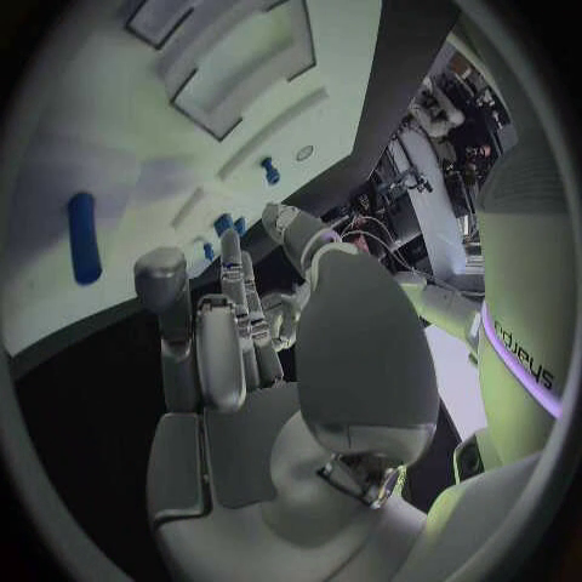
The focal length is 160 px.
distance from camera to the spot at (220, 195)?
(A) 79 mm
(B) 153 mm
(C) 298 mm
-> (B) 153 mm
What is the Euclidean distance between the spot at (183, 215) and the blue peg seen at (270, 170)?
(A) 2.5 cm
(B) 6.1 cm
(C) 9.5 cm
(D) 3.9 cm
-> (C) 9.5 cm
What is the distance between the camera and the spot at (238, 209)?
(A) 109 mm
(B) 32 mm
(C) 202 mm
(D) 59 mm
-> (C) 202 mm
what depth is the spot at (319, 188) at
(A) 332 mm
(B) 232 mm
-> (A) 332 mm
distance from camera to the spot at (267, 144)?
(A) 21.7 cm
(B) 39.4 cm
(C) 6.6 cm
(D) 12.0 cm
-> (D) 12.0 cm
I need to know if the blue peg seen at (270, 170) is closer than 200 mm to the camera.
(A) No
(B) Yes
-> (B) Yes
